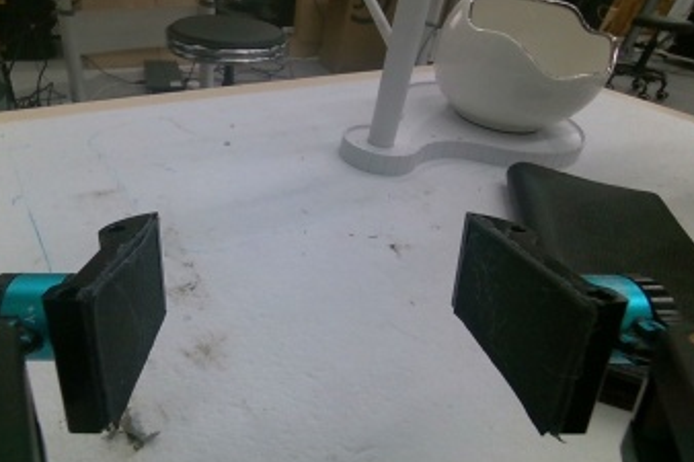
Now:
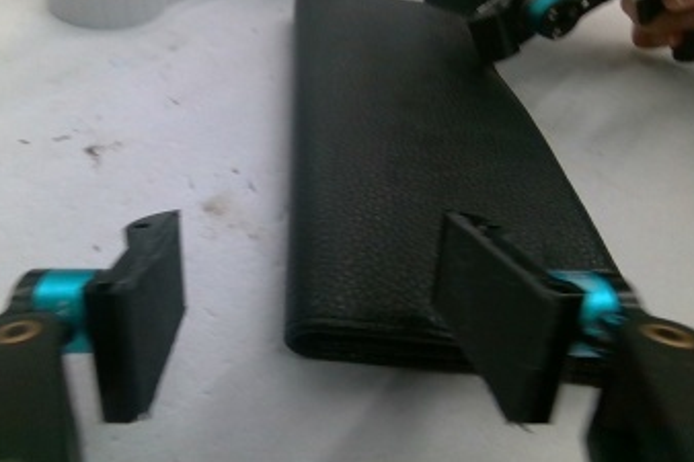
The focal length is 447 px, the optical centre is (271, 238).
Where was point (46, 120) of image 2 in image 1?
[360, 224]
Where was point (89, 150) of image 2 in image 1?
[392, 247]
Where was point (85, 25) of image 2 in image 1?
[367, 170]
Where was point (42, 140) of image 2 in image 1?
[361, 236]
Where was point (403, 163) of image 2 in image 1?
hidden
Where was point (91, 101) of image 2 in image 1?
[384, 218]
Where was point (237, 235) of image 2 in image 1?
hidden
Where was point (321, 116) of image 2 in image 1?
[556, 250]
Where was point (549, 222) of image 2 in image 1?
out of view
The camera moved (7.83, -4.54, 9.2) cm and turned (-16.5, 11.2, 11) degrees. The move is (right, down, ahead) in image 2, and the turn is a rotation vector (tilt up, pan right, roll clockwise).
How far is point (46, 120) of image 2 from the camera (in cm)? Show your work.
Match in image 1: (360, 224)
Lens distortion: small
Without the rotation = (360, 224) rotated by (16.5, -11.2, -11) degrees = (257, 83)
Parallax in x = 257 - 46 = 211 px
Pixels from centre = 257 - 271 = -14 px
Depth = (focal length * move right - pixels from centre * move ahead) / parallax = (447 * 7.83 - (-14) * 9.2) / 211 = (3500.01 - (-128.8)) / 211 = 3628.81 / 211 = 17.2 cm
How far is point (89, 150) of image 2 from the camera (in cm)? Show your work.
Match in image 1: (392, 247)
Lens distortion: small
Without the rotation = (392, 247) rotated by (16.5, -11.2, -11) degrees = (292, 102)
Parallax in x = 292 - 89 = 203 px
Pixels from centre = 292 - 271 = 21 px
Depth = (focal length * move right - pixels from centre * move ahead) / parallax = (447 * 7.83 - 21 * 9.2) / 203 = (3500.01 - 193.2) / 203 = 3306.81 / 203 = 16.3 cm
